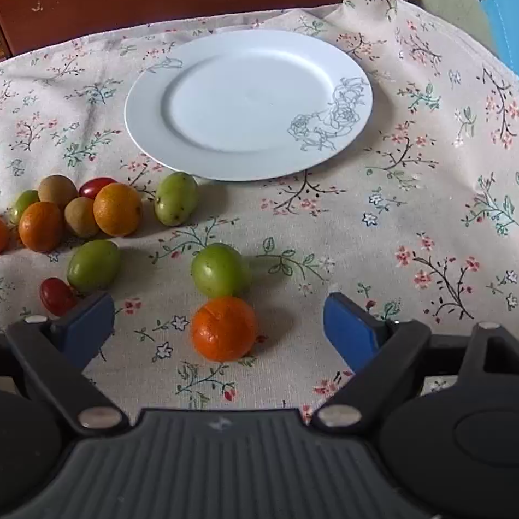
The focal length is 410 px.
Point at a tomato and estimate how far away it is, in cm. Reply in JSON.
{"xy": [55, 294], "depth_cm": 22.0}
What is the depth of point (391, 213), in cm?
23.6
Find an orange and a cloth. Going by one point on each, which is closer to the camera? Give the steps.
Orange: at (223, 324), depth ≈ 18.5 cm
Cloth: at (465, 208), depth ≈ 23.4 cm
Comparison: 18.5 < 23.4
Closer: orange
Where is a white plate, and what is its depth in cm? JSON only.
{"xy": [247, 105], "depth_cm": 32.9}
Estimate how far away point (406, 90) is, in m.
0.319
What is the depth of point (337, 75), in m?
0.328
